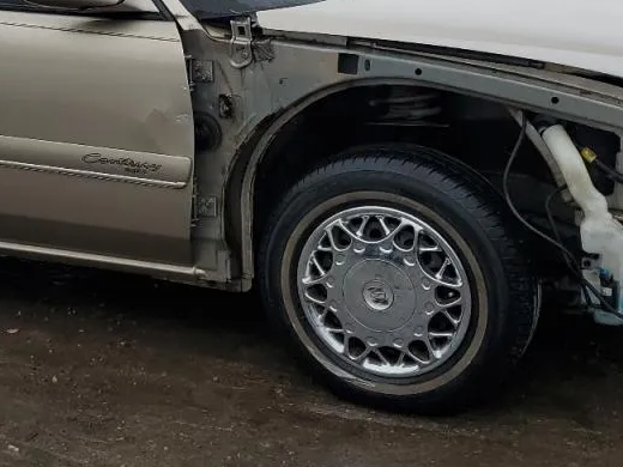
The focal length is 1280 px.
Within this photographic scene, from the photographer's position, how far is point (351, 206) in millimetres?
3742

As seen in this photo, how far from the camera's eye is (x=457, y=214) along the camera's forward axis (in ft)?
11.8

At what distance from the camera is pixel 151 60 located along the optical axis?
12.5 feet

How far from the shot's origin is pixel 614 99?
3.46 metres

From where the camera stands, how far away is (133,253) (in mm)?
4098

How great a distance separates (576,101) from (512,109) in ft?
0.69

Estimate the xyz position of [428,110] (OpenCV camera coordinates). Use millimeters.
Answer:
(351, -372, 3909)

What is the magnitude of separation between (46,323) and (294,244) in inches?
47.0

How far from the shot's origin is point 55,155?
4.01 meters

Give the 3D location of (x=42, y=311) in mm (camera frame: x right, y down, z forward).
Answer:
(-986, 289, 4667)

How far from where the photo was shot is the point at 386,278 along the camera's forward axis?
375cm

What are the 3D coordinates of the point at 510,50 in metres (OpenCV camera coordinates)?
(0.54, -0.50, 3.53)

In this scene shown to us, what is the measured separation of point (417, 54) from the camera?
3620 mm

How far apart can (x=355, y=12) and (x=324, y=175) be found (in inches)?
20.0

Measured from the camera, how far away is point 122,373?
418 cm

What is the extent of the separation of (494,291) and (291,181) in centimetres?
78

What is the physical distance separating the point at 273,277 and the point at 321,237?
0.21 meters

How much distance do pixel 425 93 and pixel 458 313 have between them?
0.66 meters
